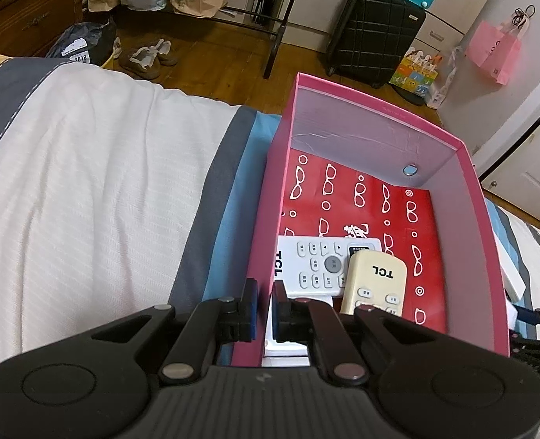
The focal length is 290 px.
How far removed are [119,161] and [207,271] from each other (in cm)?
14.9

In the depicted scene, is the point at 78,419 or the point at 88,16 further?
the point at 88,16

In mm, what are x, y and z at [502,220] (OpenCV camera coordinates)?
(427, 1, 413)

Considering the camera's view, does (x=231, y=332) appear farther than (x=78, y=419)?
Yes

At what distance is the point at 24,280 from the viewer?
18.7cm

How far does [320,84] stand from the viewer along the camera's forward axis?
24.6cm

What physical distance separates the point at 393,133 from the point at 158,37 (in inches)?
51.77

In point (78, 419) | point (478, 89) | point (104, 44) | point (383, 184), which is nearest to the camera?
point (78, 419)

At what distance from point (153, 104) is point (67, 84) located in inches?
5.61

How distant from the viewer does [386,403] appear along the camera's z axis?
0.159 feet

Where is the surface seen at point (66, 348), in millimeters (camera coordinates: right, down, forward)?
(-55, 35, 59)

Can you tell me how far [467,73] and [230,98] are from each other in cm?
130.7

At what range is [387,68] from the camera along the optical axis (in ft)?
4.124

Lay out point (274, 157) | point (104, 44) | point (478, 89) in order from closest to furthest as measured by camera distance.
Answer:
point (274, 157) < point (104, 44) < point (478, 89)

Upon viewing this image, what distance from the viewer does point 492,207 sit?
42.5 cm

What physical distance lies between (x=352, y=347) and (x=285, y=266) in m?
0.176

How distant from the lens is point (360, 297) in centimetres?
22.5

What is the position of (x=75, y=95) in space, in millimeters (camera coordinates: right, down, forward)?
(-254, -164, 298)

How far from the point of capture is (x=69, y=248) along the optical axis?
0.215m

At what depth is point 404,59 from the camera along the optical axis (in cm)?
129.6

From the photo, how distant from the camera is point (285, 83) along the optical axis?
1.165 metres

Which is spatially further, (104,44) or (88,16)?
(88,16)

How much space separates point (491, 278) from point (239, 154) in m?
0.288
